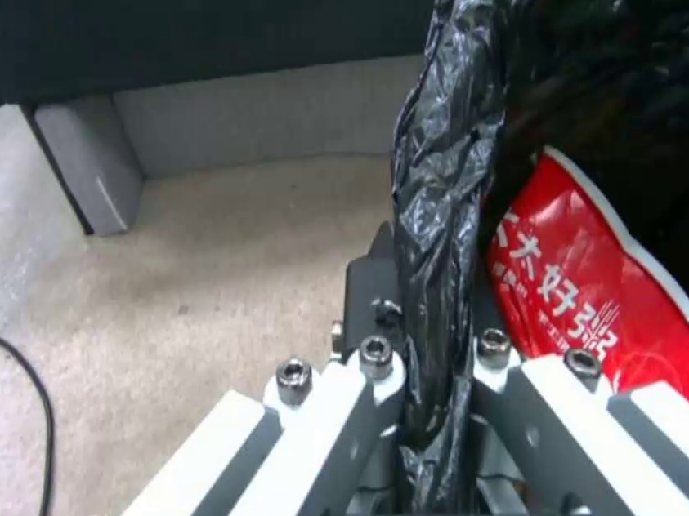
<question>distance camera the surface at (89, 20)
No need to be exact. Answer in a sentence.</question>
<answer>The camera's distance to the surface at (89, 20) comes out to 456 millimetres.</answer>
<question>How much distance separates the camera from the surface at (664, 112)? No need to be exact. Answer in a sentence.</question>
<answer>The estimated depth of the surface at (664, 112) from the camera is 173 millimetres.</answer>
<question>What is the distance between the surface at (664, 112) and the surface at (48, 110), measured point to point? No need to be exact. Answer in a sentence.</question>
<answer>The surface at (48, 110) lies at a distance from the surface at (664, 112) of about 640 millimetres.</answer>
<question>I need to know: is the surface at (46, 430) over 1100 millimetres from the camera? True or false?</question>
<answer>false</answer>
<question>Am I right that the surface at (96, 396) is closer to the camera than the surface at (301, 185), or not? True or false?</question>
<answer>true</answer>
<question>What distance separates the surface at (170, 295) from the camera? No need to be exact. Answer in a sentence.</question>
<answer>The surface at (170, 295) appears at a camera distance of 570 millimetres.</answer>
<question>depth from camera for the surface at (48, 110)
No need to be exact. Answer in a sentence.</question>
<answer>The picture puts the surface at (48, 110) at a depth of 519 millimetres.</answer>
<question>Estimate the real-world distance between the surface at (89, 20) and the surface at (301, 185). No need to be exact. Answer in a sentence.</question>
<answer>Between the surface at (89, 20) and the surface at (301, 185), the distance is 343 millimetres.</answer>
